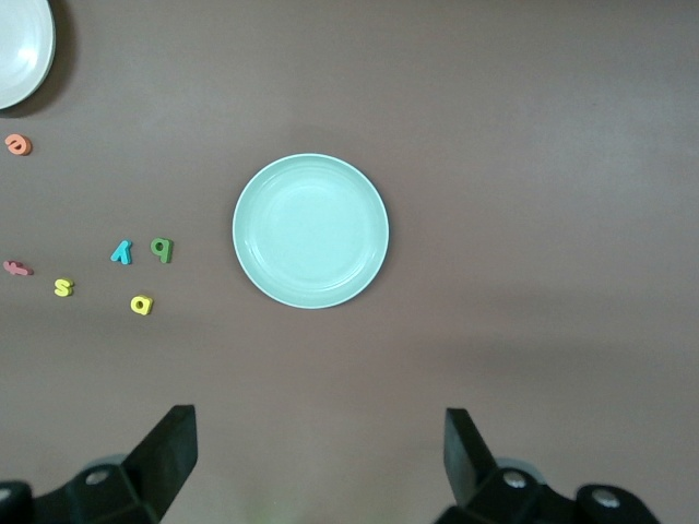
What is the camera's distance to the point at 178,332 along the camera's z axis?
1.954ft

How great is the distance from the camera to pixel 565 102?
1.714ft

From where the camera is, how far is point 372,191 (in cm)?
52.6

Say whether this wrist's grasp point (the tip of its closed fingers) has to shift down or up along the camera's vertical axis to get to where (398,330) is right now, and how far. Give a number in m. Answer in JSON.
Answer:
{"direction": "down", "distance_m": 0.032}

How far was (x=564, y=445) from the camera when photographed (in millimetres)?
611

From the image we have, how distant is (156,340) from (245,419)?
172 mm

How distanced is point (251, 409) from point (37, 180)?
1.404 feet

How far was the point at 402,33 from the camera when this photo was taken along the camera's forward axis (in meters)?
0.512

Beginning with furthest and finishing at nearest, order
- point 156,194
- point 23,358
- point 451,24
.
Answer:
point 23,358 → point 156,194 → point 451,24

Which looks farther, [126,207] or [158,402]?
[158,402]

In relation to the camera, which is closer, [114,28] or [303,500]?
[114,28]

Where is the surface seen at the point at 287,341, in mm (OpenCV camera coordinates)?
(-90, 109, 593)

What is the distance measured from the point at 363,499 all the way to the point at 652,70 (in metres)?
0.703

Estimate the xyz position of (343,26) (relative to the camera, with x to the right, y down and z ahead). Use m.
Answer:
(-0.011, -0.290, 0.512)

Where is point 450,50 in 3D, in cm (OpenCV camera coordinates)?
(12.0, -26.1, 51.5)

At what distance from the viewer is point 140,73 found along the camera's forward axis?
0.529 m

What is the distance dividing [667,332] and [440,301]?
31.6cm

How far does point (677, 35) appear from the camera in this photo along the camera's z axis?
1.656 feet

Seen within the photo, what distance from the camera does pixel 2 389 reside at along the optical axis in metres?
0.620

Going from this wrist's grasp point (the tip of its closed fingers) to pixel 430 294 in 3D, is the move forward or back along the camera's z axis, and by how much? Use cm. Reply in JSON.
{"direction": "forward", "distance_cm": 41.0}

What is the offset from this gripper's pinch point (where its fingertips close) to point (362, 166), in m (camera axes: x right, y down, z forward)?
(0.023, -0.185, 0.381)

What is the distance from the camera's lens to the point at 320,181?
1.779ft

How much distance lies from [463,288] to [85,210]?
521 millimetres

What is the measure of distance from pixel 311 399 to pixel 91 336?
1.078 ft

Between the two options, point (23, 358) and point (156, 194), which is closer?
point (156, 194)

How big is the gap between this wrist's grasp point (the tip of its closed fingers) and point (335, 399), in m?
0.464

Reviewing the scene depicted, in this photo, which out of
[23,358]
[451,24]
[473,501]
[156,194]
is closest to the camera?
[473,501]
